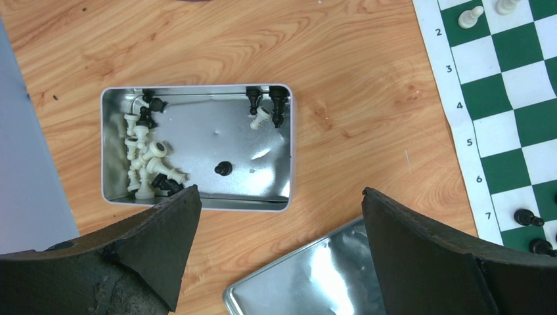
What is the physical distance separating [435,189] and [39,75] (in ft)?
1.542

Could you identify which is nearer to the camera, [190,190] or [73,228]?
[190,190]

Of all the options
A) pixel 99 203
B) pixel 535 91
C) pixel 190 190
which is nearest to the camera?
pixel 190 190

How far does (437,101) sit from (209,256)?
0.954ft

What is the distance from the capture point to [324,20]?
0.289m

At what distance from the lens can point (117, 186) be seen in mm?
309

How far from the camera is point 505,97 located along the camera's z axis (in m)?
0.266

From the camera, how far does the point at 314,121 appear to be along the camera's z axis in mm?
296

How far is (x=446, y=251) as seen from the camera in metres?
0.074

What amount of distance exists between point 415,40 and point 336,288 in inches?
10.42

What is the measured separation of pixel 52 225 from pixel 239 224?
226 mm

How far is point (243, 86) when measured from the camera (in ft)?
0.915

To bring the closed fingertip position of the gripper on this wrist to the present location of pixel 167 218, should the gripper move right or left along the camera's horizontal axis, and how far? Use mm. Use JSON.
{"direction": "left", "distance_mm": 42}

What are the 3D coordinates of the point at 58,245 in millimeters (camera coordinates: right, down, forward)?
(-61, 23, 76)

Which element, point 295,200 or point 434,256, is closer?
point 434,256

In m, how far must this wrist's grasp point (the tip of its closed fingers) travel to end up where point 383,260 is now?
0.059

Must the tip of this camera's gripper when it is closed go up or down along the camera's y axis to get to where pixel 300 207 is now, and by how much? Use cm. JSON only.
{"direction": "down", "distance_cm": 3.3}

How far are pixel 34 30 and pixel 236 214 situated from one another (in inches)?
12.98

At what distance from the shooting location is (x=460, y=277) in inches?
2.69

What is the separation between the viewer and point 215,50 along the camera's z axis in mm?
308

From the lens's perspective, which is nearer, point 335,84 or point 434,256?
point 434,256

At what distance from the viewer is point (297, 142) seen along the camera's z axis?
29.9 cm

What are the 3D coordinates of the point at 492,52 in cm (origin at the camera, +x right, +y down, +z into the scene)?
(19.8, -10.3, 26.6)

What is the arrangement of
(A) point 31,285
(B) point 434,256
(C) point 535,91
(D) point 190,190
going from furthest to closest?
1. (C) point 535,91
2. (D) point 190,190
3. (B) point 434,256
4. (A) point 31,285

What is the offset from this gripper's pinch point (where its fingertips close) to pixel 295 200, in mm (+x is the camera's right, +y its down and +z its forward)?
(14, 25, 153)

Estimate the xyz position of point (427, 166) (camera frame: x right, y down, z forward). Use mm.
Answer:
(142, 6, 280)

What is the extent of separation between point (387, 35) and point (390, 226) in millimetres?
235
